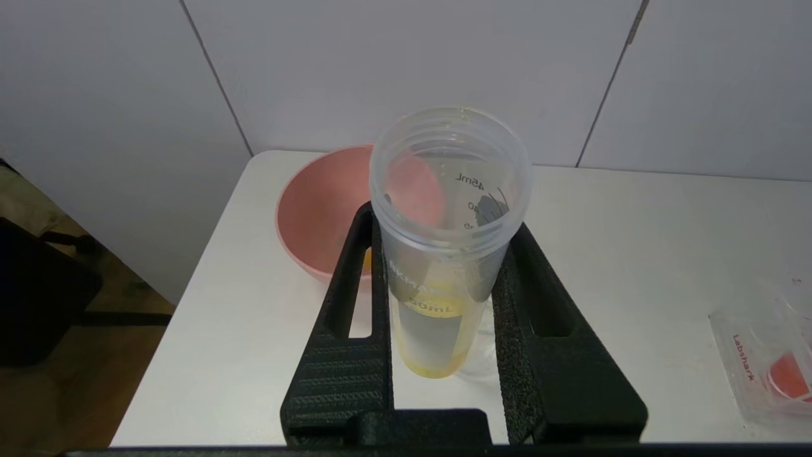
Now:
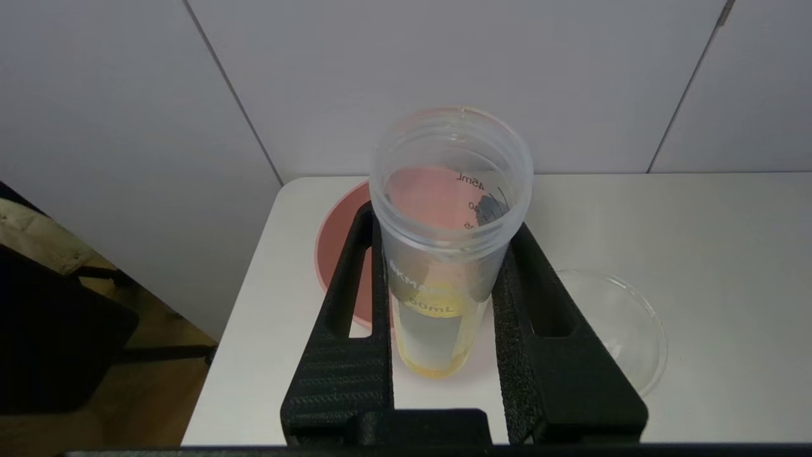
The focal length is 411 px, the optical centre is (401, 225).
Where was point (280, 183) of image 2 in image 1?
[250, 154]
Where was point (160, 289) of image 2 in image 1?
[126, 253]
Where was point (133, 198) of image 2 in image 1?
[105, 160]
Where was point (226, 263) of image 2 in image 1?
[193, 230]
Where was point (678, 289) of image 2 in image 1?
[587, 266]
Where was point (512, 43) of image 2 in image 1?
[460, 43]
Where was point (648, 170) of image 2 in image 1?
[577, 164]
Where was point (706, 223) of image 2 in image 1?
[618, 213]
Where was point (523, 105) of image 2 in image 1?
[470, 98]
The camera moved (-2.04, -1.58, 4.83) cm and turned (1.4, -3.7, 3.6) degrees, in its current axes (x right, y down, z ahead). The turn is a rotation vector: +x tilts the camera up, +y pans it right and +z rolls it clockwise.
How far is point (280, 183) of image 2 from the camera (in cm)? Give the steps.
In image 1: (250, 154)
Lens distortion: small
Corrected for the turn = (250, 154) rotated by (-1.4, 3.7, -3.6) degrees = (276, 174)
Parallax in y = 174 − 183 = -9 px, too small to triangulate
Estimated depth ≈ 49.1 cm
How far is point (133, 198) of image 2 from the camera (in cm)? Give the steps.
In image 1: (105, 160)
Lens distortion: small
Corrected for the turn = (105, 160) rotated by (-1.4, 3.7, -3.6) degrees = (141, 190)
Parallax in x = 141 − 133 = 8 px, too small to triangulate
Estimated depth ≈ 55.5 cm
